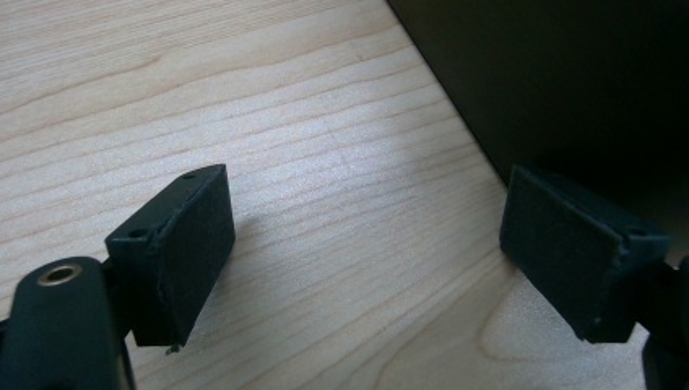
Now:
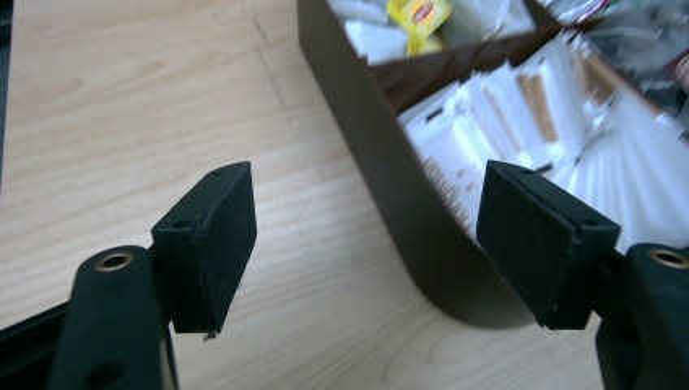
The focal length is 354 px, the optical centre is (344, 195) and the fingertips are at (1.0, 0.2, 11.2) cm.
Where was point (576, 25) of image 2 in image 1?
out of view
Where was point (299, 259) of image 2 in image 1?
[332, 167]
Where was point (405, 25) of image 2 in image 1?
out of view
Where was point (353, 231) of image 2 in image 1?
[411, 127]
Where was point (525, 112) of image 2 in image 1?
out of view
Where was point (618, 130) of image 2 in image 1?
out of view
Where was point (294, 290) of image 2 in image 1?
[328, 211]
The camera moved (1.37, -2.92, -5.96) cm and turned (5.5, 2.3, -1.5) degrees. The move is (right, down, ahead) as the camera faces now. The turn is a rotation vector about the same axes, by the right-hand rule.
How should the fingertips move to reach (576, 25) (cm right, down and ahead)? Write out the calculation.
Match in image 1: out of view, so can't triangulate
Depth by eye: about 19.1 cm
Right of the camera: about 12.6 cm
Down from the camera: about -9.3 cm
Offset = (right, down, depth) - fingertips = (12.6, -9.3, 19.1) - (1.0, 0.2, 11.2) = (11.6, -9.5, 7.9) cm
Between the fingers? no
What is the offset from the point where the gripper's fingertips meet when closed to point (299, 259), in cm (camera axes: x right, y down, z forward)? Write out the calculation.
Match in image 1: (332, 167)
Lens distortion: small
With the camera's turn undone = (332, 167) rotated by (-5.5, -2.3, 1.5) degrees = (318, 201)
Disparity in y = 201 - 259 = -58 px
Pixels from centre = 201 - 195 = 6 px
Depth = (focal length * move down - pixels from centre * move ahead) / disparity = (354 * (-2.92) - 6 * (-5.96)) / (-58) = (-1033.68 - (-35.76)) / (-58) = -997.92 / (-58) = 17.2 cm
Right of the camera = (x - centre x) * depth / focal length = (299 - 344) * 17.2 / 354 = -2.2 cm
Down from the camera = (y - centre y) * depth / focal length = (259 - 195) * 17.2 / 354 = 3.1 cm
Offset = (right, down, depth) - fingertips = (-2.2, 3.1, 17.2) - (1.0, 0.2, 11.2) = (-3.2, 2.9, 6.0) cm
Between the fingers? no
